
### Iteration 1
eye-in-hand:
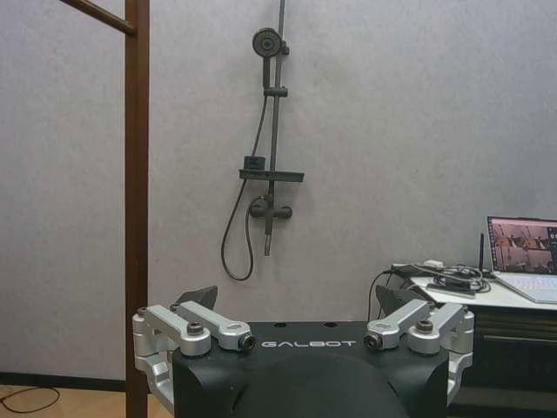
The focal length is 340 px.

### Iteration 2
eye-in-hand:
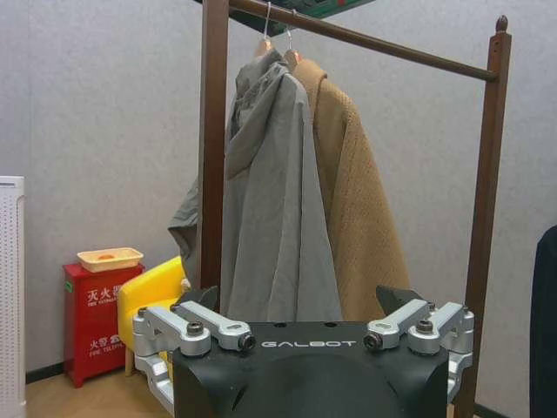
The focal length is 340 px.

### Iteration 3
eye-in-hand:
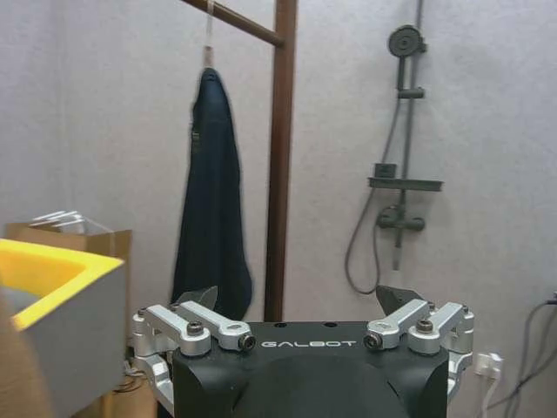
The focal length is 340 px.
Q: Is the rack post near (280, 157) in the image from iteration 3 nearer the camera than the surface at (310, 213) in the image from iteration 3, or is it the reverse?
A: The rack post near (280, 157) in the image from iteration 3

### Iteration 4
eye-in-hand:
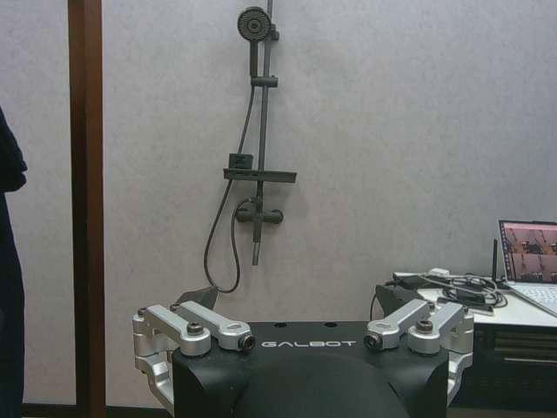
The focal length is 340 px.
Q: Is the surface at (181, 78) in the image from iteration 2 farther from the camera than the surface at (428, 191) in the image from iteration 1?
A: Yes
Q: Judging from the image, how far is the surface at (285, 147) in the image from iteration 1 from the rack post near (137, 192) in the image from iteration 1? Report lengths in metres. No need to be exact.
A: 0.9 metres
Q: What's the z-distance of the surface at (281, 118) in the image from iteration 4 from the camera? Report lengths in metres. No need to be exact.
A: 1.4 metres
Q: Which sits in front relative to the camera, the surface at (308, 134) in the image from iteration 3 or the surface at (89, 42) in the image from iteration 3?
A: The surface at (308, 134) in the image from iteration 3
